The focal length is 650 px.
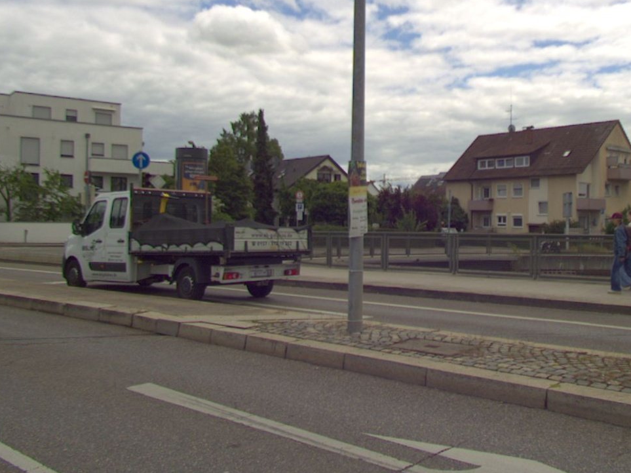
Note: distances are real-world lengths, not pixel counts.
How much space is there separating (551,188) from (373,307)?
47353 millimetres

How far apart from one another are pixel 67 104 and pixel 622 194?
50.2m

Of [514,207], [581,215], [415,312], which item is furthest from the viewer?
[514,207]

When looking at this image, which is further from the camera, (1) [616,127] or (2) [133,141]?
(2) [133,141]

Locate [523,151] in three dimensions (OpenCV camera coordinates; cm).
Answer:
(1950, -772, 5925)

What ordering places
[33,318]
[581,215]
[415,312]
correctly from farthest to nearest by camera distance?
[581,215]
[415,312]
[33,318]

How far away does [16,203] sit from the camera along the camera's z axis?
56860 millimetres

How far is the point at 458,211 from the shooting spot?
62451mm

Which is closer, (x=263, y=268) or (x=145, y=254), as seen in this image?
(x=263, y=268)

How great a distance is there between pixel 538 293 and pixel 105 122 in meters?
55.7

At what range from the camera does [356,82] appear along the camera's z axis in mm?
7300

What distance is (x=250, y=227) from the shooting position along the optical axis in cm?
1247

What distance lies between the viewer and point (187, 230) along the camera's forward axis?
13.0 m

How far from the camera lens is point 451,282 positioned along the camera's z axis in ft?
51.7

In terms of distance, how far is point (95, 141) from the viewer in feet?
198

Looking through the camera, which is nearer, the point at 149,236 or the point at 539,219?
the point at 149,236

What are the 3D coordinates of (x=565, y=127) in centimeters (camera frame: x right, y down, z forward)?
(2382, -1006, 5953)

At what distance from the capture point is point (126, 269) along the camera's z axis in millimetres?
14349

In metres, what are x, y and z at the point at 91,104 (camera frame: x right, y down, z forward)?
(-20.03, -11.69, 61.53)

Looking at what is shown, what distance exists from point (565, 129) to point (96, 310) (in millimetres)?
57308

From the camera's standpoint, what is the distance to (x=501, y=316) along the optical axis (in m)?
10.8

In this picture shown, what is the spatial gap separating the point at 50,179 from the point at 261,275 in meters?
47.4

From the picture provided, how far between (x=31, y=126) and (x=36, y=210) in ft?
22.7
